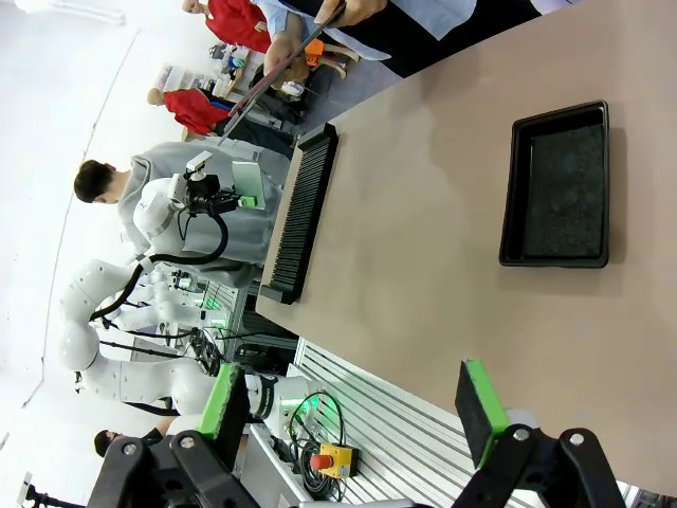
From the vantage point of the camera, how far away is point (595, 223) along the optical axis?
336 millimetres

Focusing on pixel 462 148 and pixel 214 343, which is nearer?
pixel 462 148

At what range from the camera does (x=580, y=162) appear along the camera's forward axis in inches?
14.24

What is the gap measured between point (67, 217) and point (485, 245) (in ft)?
17.605

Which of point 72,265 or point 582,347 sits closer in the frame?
point 582,347

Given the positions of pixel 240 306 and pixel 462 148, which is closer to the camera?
pixel 462 148

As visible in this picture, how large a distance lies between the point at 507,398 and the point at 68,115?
5.777 metres

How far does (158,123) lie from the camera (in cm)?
469.4

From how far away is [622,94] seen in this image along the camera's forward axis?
32.1cm

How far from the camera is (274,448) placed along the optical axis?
1.127 m

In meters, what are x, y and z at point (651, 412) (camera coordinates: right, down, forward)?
(0.283, 0.136, 0.242)

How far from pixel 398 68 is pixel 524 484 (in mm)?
872

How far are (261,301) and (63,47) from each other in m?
5.557

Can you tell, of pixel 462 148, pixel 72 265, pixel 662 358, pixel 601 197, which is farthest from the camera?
pixel 72 265

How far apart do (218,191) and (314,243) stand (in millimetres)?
278

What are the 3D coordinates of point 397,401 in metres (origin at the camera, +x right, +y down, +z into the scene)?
(0.123, 0.296, 0.769)

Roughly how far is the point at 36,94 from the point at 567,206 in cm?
602.7

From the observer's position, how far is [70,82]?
3948 millimetres

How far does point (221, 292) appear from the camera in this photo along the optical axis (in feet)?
7.937

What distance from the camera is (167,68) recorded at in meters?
4.632

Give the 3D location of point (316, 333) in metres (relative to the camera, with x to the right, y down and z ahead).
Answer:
(-0.050, 0.158, 0.832)

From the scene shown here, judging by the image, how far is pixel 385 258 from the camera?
675 mm

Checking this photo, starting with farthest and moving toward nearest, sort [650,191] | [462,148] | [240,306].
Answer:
[240,306] → [462,148] → [650,191]
